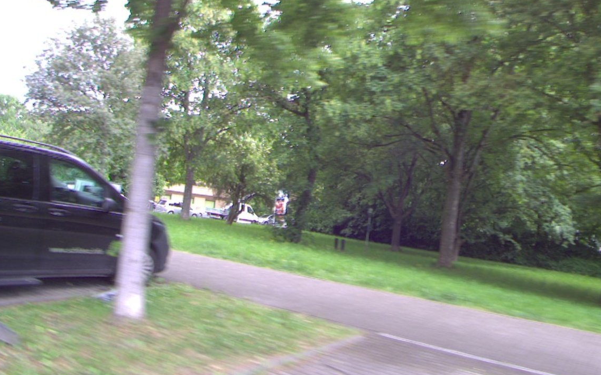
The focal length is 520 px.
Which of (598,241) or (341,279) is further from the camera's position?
(598,241)

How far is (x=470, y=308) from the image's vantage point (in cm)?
888

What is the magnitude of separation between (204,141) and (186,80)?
27.8 m

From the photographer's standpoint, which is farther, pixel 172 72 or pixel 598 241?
pixel 598 241

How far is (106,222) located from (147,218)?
237 centimetres

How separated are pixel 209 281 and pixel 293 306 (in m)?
1.92

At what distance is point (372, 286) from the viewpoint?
10.1 metres

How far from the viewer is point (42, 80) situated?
20747mm

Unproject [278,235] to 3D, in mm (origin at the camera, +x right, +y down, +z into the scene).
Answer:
(-1048, 2291, 25374)

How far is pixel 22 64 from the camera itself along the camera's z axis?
21734 mm

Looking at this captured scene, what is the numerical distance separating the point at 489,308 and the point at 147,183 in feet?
21.0

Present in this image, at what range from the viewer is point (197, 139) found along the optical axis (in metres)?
30.6

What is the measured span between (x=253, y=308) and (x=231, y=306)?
307mm

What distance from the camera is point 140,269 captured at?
5294 mm

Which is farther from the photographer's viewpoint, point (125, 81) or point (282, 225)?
point (282, 225)

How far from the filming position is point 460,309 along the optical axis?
8470 mm

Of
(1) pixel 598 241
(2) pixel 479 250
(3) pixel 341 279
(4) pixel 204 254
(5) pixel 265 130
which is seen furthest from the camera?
(2) pixel 479 250

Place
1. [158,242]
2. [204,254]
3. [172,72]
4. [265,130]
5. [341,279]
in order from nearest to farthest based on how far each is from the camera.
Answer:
[172,72], [158,242], [341,279], [204,254], [265,130]

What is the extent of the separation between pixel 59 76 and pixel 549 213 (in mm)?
24703

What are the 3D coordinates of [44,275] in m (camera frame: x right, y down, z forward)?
(-3.29, 1.10, 6.77)

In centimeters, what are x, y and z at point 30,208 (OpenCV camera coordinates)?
(-328, 26, 649)

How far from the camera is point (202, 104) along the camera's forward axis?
32.0 metres

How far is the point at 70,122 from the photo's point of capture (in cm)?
2229
